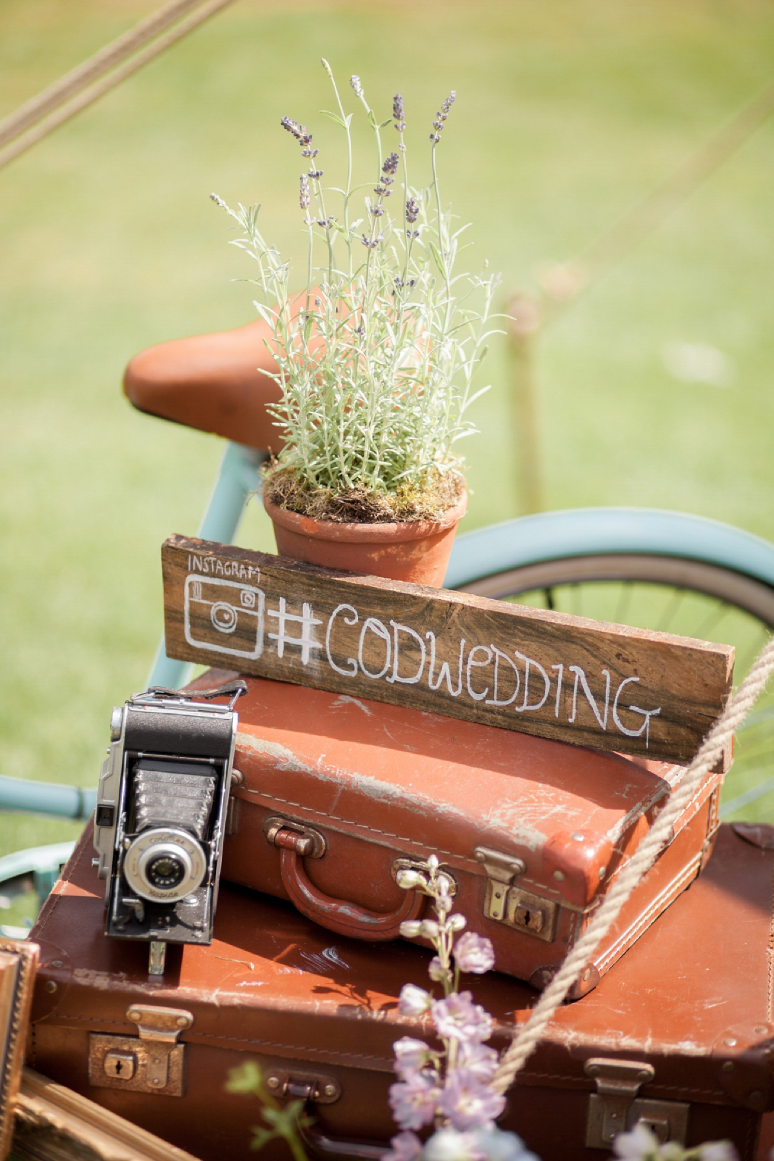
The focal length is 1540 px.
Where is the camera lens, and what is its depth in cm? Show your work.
Position in the image: (165, 865)
Edges: (123, 869), (206, 860)
Size in the image = √((206 - 123)² + (869 - 860)²) = 83 px
Actual size ≈ 5.1 cm
Depth = focal length · actual size / size in the image = 1540 · 5.1 / 83 = 94.6 cm
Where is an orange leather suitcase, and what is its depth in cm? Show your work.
Position in the image: (455, 811)
Edges: (242, 783), (695, 873)
Size in the image = √((695 - 242)² + (873 - 783)²) = 462 px
Actual size ≈ 30.6 cm
Depth = focal length · actual size / size in the image = 1540 · 30.6 / 462 = 102.0 cm
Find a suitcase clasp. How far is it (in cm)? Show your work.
Position in the image: (142, 1052)
Edges: (89, 1081), (193, 1022)
Size in the image = √((193 - 89)² + (1081 - 1022)²) = 120 px
Actual size ≈ 7.8 cm
Depth = focal length · actual size / size in the image = 1540 · 7.8 / 120 = 100.1 cm
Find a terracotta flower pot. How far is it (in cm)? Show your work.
Position in the image: (370, 545)
Edges: (275, 535), (449, 549)
Size in the image = √((449 - 275)² + (549 - 535)²) = 175 px
Actual size ≈ 12.0 cm
Depth = focal length · actual size / size in the image = 1540 · 12.0 / 175 = 105.6 cm
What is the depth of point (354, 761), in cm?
102.2
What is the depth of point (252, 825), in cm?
106.4
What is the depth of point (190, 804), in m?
0.974
